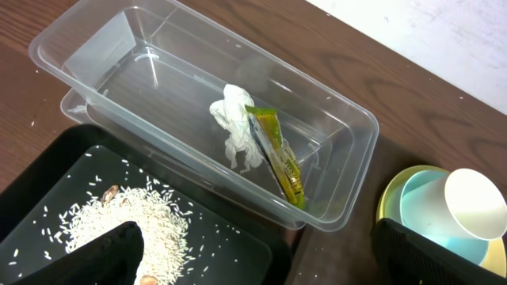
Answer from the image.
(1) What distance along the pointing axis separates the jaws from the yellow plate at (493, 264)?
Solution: 16.2 centimetres.
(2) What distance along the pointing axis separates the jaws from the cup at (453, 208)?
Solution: 14.3 centimetres.
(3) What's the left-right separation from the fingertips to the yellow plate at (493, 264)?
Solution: Right by 31.5 centimetres.
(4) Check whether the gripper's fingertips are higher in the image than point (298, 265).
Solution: Yes.
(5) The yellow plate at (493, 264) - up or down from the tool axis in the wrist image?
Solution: Down.
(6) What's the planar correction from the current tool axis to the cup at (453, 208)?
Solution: Right by 21.2 centimetres; down by 11.0 centimetres.
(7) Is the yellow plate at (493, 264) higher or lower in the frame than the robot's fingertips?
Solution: Lower.
